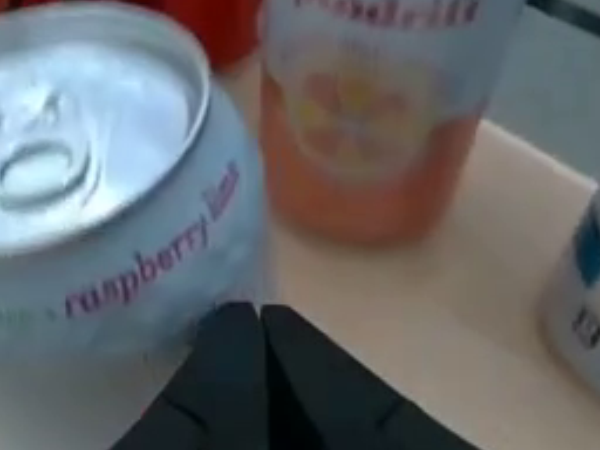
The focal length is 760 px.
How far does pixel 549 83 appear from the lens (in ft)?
5.327

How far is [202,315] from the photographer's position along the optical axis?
117 millimetres

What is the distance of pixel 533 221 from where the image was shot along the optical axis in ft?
0.830

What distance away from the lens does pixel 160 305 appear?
110mm

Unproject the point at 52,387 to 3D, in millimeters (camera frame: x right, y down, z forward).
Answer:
(-38, 25, 112)

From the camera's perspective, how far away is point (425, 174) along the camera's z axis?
0.216 metres

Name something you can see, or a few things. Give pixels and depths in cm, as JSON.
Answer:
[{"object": "orange-labelled can", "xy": [390, 5], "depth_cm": 16.8}, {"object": "raspberry can", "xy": [52, 228], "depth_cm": 10.2}]

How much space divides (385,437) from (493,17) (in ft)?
0.432

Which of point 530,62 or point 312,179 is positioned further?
point 530,62

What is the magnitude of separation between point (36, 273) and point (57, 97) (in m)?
0.032

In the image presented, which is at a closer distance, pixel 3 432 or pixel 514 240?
pixel 3 432

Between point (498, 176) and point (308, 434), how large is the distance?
0.202 metres

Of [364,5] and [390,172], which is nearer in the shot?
[364,5]

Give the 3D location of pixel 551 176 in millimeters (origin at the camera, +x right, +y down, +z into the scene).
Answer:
(81, -16, 264)

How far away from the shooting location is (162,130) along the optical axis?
0.114 metres

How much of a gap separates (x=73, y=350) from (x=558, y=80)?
5.412 feet

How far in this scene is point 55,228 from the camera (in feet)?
0.333

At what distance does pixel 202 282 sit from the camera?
0.115m
